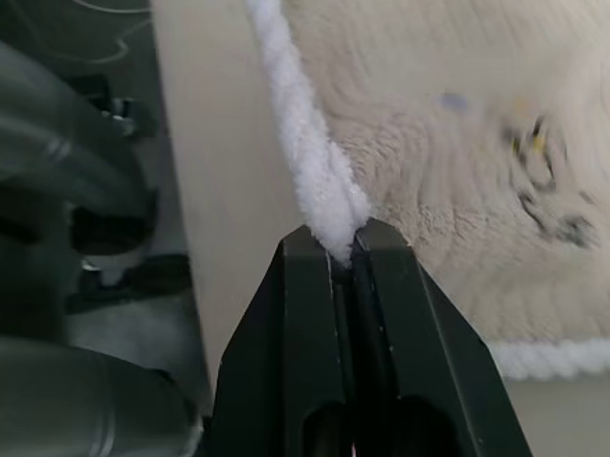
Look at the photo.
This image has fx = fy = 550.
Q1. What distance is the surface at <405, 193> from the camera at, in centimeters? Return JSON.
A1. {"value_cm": 12.0}

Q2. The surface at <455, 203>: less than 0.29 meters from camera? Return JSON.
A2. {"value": true}

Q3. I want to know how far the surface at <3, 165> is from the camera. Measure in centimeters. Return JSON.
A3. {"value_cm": 46.3}

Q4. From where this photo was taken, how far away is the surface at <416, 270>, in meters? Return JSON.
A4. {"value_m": 0.074}

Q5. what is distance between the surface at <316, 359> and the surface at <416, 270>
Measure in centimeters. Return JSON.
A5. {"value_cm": 2.0}

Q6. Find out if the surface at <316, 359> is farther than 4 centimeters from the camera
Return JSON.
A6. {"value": true}

